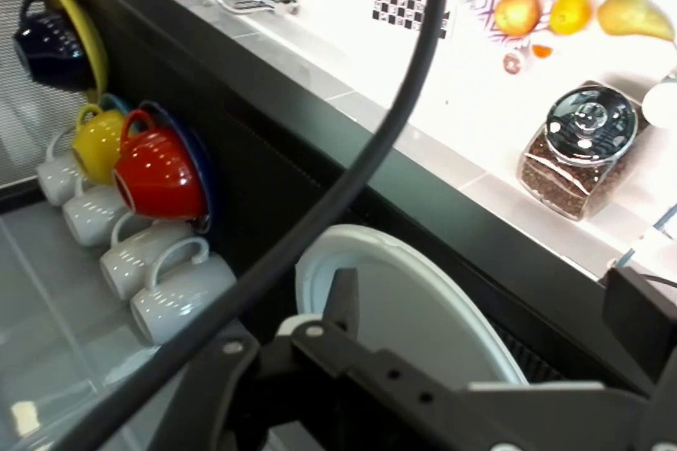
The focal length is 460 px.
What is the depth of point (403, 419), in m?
0.08
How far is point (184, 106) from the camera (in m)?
0.42
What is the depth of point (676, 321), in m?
0.12
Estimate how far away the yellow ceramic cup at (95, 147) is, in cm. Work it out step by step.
Physical span ≈ 8.2 cm
Edge pixels: (89, 180), (103, 110)
Apparent span = √((103 - 89)² + (180 - 110)²) = 71 px
Depth = focal length · physical span / apparent span = 460 · 8.2 / 71 = 53.1 cm
